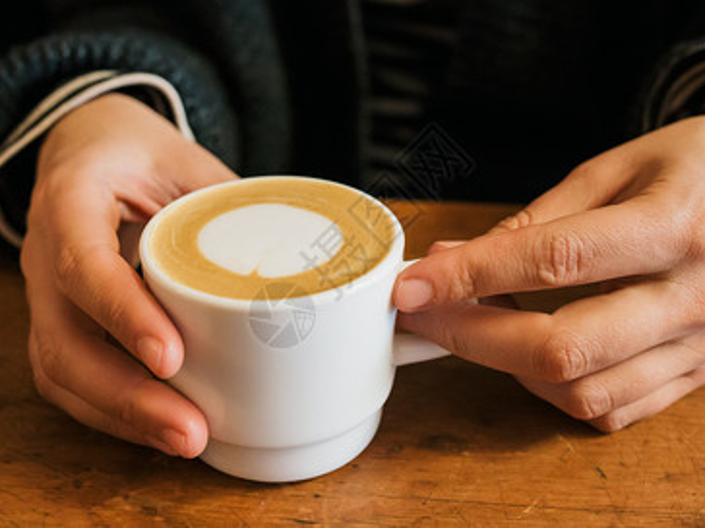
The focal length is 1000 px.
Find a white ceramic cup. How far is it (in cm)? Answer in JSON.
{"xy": [287, 380], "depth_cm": 32.7}
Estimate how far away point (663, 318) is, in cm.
36.7
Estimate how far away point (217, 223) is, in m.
0.36
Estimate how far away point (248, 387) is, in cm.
32.9
